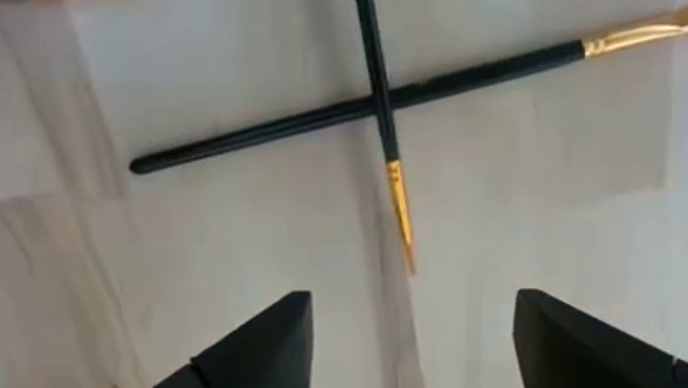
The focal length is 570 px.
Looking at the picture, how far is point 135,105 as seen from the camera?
6.10 inches

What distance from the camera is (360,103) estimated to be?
0.159 meters

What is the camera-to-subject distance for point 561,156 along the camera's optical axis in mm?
172

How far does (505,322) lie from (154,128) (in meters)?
0.126

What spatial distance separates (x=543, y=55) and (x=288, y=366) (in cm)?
11.9

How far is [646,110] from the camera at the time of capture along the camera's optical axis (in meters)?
0.170

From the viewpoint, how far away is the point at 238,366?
0.074 m

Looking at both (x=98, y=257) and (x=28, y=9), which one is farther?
(x=98, y=257)

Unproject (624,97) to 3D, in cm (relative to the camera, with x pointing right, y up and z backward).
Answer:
(8.4, 2.9, -16.8)

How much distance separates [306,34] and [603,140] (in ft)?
0.311

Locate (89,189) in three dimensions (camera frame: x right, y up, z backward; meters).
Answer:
(-0.070, 0.001, -0.160)

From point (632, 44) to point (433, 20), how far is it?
0.060m

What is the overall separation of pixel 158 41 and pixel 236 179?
0.041 m

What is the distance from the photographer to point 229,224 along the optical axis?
167 mm

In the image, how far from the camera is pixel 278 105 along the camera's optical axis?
0.159 m

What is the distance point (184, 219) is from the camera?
6.52 inches

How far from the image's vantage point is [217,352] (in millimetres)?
78

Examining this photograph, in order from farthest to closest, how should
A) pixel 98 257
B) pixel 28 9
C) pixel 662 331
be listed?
pixel 662 331, pixel 98 257, pixel 28 9

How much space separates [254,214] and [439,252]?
58 millimetres

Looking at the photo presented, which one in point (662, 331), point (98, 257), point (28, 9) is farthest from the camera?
point (662, 331)

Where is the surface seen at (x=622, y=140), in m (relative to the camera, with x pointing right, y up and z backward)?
(0.086, 0.017, -0.172)

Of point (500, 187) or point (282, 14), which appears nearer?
point (282, 14)

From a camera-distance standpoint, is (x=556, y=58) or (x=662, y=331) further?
(x=662, y=331)
